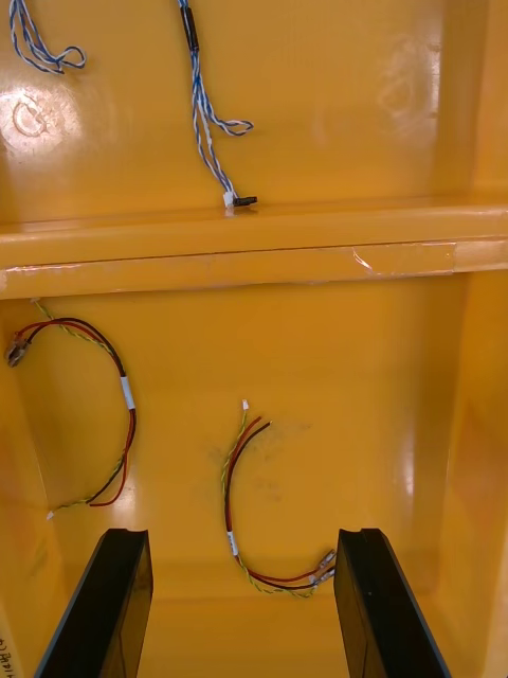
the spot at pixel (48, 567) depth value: 31.6 centimetres
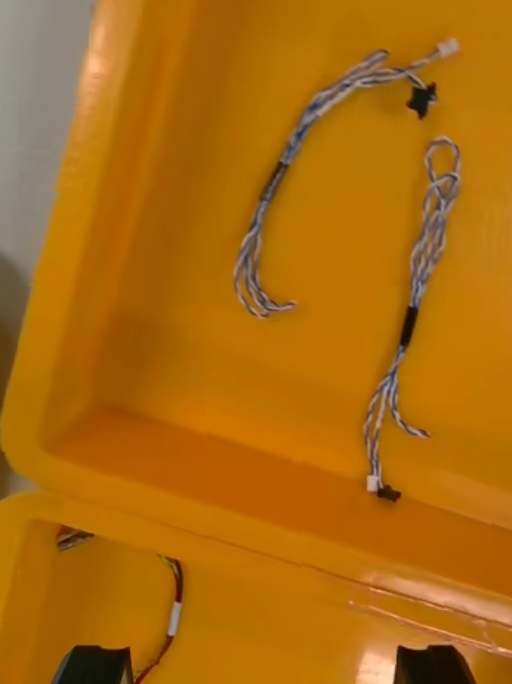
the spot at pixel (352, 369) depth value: 30.3 centimetres
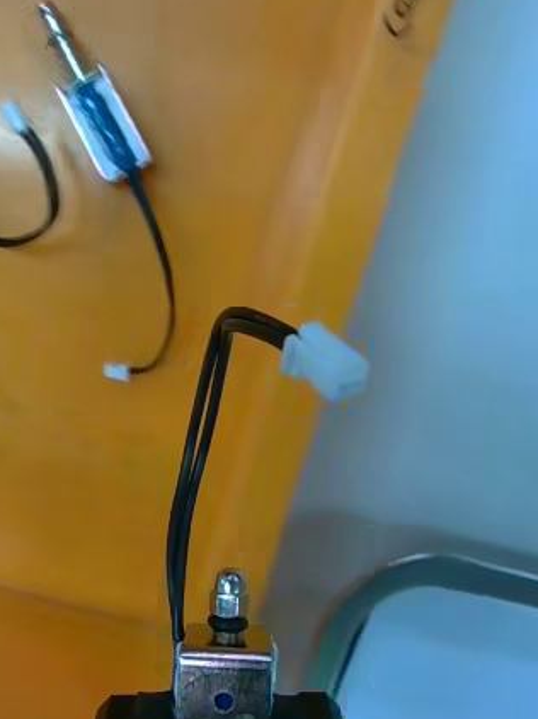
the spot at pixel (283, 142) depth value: 21.7 centimetres
